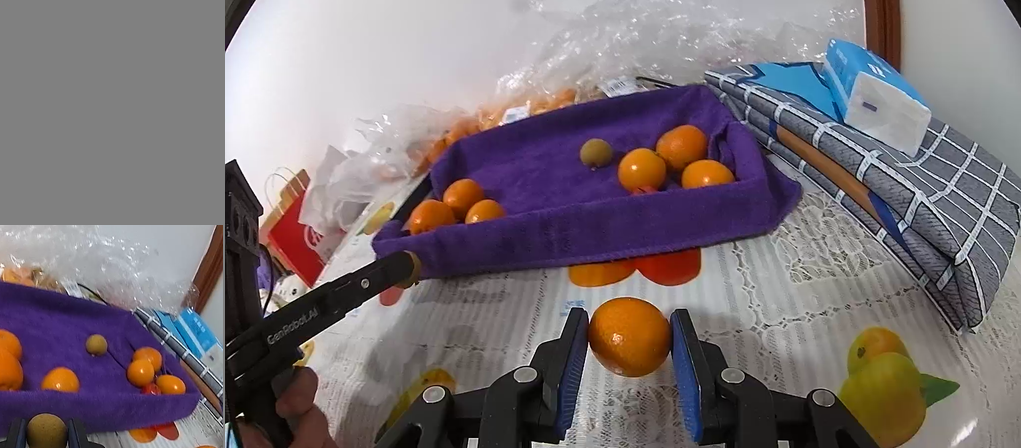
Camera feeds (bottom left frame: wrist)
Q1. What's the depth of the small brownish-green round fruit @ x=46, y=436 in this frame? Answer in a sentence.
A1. The picture puts the small brownish-green round fruit @ x=46, y=436 at a depth of 104 mm.

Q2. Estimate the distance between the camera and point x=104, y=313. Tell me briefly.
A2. Point x=104, y=313 appears at a camera distance of 389 mm.

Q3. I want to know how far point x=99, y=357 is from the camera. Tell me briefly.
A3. The depth of point x=99, y=357 is 296 mm.

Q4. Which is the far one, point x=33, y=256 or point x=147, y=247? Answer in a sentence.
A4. Of point x=33, y=256 and point x=147, y=247, the more remote from the camera is point x=147, y=247.

